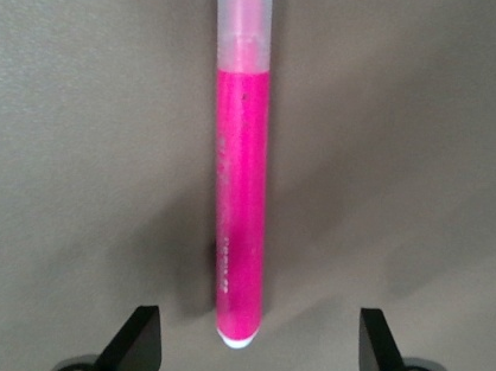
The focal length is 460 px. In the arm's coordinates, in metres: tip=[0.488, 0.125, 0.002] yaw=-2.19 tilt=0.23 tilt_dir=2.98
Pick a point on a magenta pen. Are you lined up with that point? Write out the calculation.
Magenta pen: at (240, 196)
Spot straight below the gripper: (263, 327)
Offset right in the image ≈ -0.005 m
Offset up in the image ≈ 0.055 m
Image right, in the arm's axes = (cos(yaw), sin(yaw)) = (cos(-2.19), sin(-2.19)) = (-0.580, -0.814)
Image up, in the arm's axes = (-sin(yaw), cos(yaw)) = (0.814, -0.580)
Move = offset right × image right + offset up × image up = -0.005 × (-0.580, -0.814) + 0.055 × (0.814, -0.580) = (0.048, -0.028) m
New position = tip + move = (0.488, 0.125) + (0.048, -0.028) = (0.536, 0.097) m
Length of the move = √(0.048² + (-0.028)²) = 0.056 m
Lined up (within 0.02 m)? 0.056 ≥ 0.02, so no
